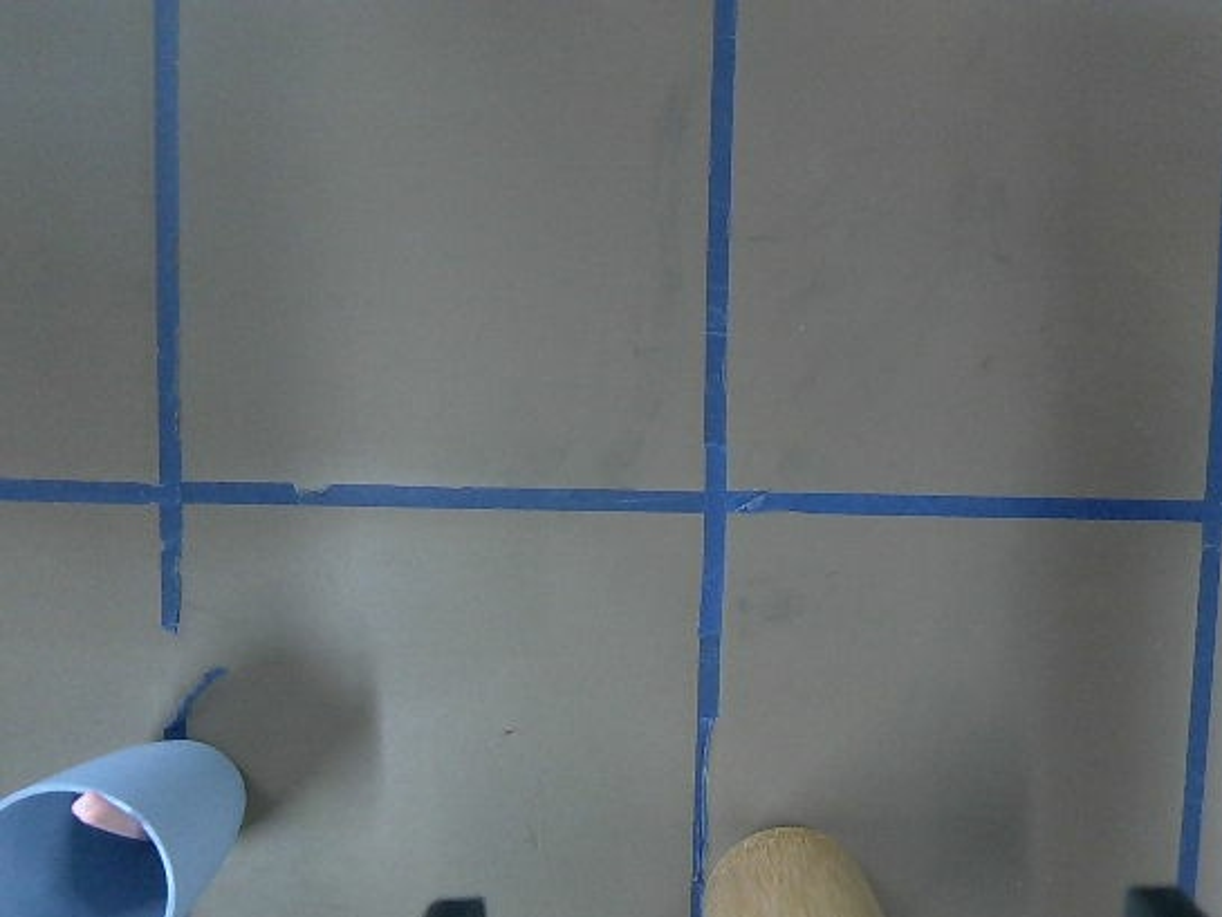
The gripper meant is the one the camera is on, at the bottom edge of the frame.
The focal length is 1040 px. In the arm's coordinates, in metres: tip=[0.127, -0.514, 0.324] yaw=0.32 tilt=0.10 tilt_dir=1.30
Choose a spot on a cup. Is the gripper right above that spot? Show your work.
Cup: pixel (102, 882)
Where the gripper would land: (712, 642)
Error right in the picture ≈ -0.263 m
Error up in the picture ≈ -0.091 m
Picture right, in the arm's axes = (cos(yaw), sin(yaw)) = (cos(0.32), sin(0.32)) = (0.949, 0.315)
Picture up, in the arm's axes = (-sin(yaw), cos(yaw)) = (-0.315, 0.949)
Move = error right × picture right + error up × picture up = -0.263 × (0.949, 0.315) + (-0.091) × (-0.315, 0.949) = (-0.221, -0.169) m
Goal = tip + move = (0.127, -0.514) + (-0.221, -0.169) = (-0.094, -0.683) m
Length of the move = √((-0.221)² + (-0.169)²) = 0.278 m
Lined up (within 0.02 m)? 0.278 ≥ 0.02, so no
